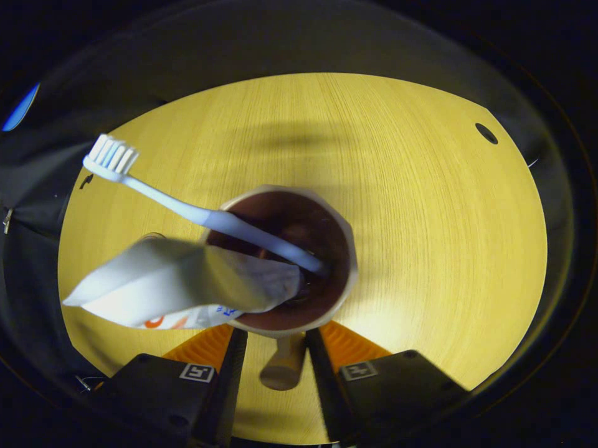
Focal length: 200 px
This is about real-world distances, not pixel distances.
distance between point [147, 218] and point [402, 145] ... 0.362 m
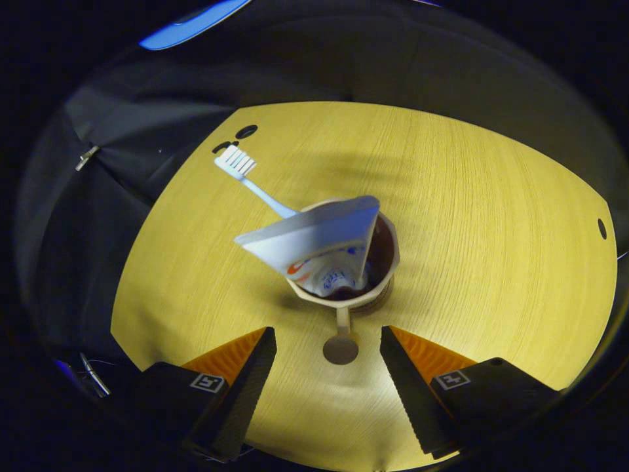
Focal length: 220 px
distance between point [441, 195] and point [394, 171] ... 0.079 m
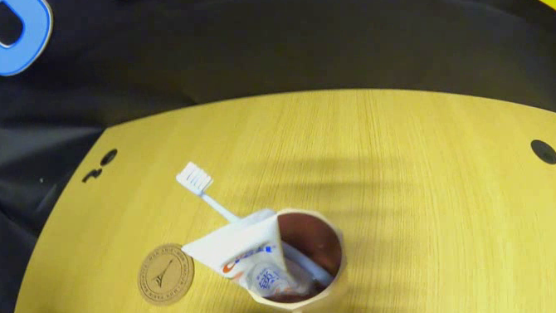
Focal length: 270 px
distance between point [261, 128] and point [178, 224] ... 0.221 m
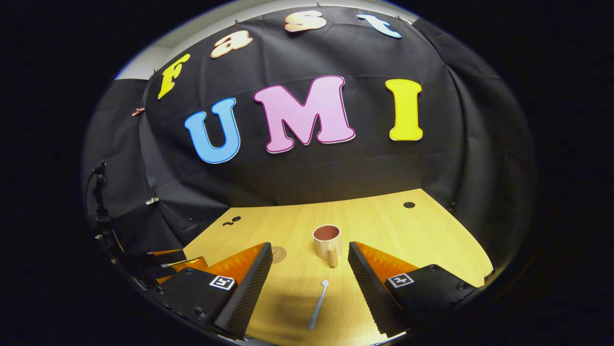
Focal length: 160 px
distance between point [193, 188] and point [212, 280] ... 0.934 m
